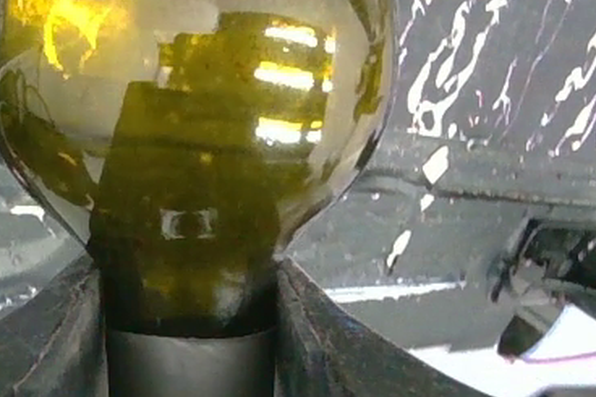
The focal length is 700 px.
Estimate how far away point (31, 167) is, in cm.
10.9
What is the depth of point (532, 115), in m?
0.432
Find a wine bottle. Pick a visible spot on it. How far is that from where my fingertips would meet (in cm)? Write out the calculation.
Where the fingertips would meet: pixel (188, 260), depth ≈ 14.9 cm
Wine bottle: pixel (185, 33), depth ≈ 9.5 cm
Ahead = object depth − fingertip depth = 9.5 − 14.9 = -5.4 cm
Right of the fingertips ≈ 0.0 cm
Down from the fingertips ≈ -3.7 cm
Straight-line distance = √(ahead² + right² + down²) = √((-5.4)² + 0.0² + (-3.7)²) = 6.5 cm
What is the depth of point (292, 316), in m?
0.104
